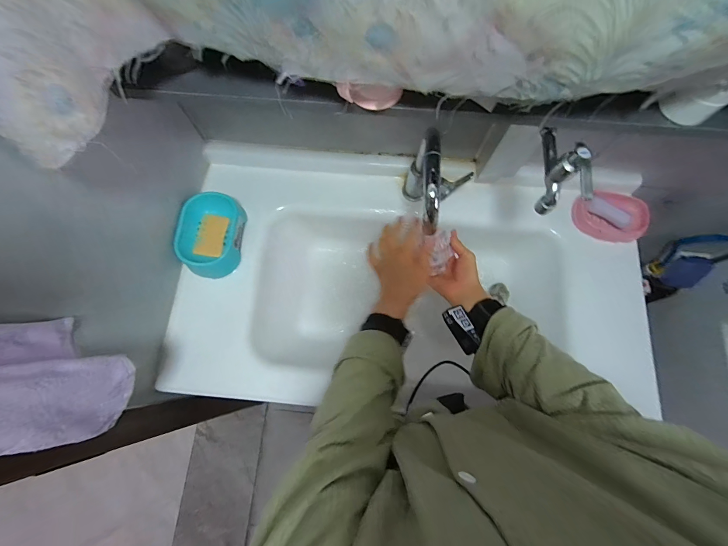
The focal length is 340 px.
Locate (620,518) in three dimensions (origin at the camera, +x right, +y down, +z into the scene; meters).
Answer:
(0.175, 0.167, 0.229)

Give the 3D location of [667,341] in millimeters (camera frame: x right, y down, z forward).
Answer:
(1037, 235, 1147)

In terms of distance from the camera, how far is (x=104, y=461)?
126.2cm

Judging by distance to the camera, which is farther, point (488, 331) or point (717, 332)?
point (717, 332)

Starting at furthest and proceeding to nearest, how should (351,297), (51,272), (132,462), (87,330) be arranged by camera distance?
(132,462) → (351,297) → (87,330) → (51,272)

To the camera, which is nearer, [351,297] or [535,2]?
[535,2]

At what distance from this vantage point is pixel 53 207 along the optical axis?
38.7 cm

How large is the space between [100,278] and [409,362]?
22.56 inches

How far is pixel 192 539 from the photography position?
120.5 cm

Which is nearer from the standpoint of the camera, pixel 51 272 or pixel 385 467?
pixel 385 467

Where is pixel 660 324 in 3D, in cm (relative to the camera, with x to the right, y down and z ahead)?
(101.8, 17.8, 115.5)

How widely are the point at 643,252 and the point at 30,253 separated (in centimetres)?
151.9

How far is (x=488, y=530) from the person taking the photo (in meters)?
0.233

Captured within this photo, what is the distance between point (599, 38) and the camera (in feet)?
0.910

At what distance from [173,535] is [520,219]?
1578 mm

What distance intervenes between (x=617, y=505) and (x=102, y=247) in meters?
0.633

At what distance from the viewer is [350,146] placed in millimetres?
700

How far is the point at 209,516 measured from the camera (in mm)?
1213

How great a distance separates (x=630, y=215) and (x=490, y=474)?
0.622 meters

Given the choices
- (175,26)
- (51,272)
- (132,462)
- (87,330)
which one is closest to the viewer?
(175,26)

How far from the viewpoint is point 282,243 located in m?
0.725

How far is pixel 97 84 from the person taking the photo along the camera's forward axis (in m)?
0.340
